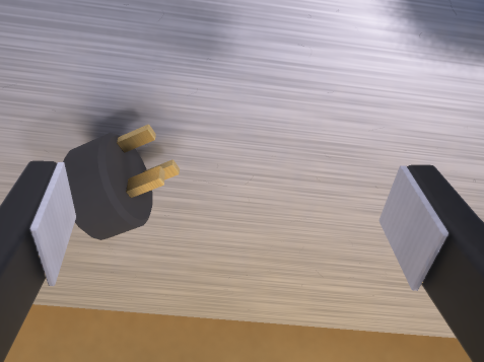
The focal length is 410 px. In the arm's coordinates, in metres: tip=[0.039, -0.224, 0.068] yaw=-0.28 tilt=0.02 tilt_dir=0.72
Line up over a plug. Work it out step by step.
Plug: at (114, 183)
Going straight down, the gripper lands at: (215, 68)
Error right in the picture ~ -0.042 m
Error up in the picture ~ -0.033 m
Picture right, in the arm's axes = (cos(yaw), sin(yaw)) = (cos(-0.28), sin(-0.28)) = (0.961, -0.276)
Picture up, in the arm's axes = (-sin(yaw), cos(yaw)) = (0.276, 0.961)
Move = error right * picture right + error up * picture up = -0.042 * (0.961, -0.276) + (-0.033) * (0.276, 0.961) = (-0.049, -0.020) m
Target = tip + move = (0.039, -0.224) + (-0.049, -0.020) = (-0.010, -0.244) m
Distance to move = sqrt((-0.049)**2 + (-0.020)**2) = 0.053 m
Lined up already (within 0.02 m)? 0.053 >= 0.02, so no
